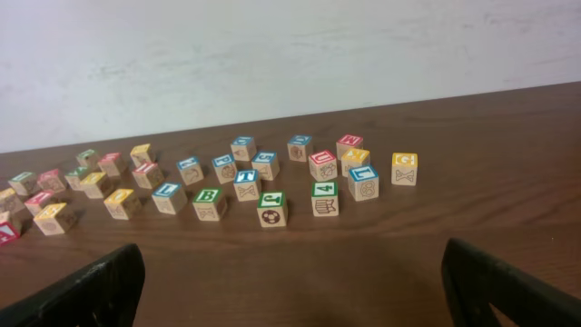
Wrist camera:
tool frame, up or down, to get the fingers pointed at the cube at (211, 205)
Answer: down
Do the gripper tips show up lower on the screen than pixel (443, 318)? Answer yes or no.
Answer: no
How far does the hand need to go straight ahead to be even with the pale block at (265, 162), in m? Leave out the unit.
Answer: 0.307
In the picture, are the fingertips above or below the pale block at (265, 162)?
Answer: below
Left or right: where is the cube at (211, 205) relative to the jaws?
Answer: left
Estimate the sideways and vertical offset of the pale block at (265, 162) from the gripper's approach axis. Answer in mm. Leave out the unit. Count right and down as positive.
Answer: -33, 102
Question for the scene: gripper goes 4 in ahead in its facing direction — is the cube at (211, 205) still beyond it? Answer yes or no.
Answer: yes
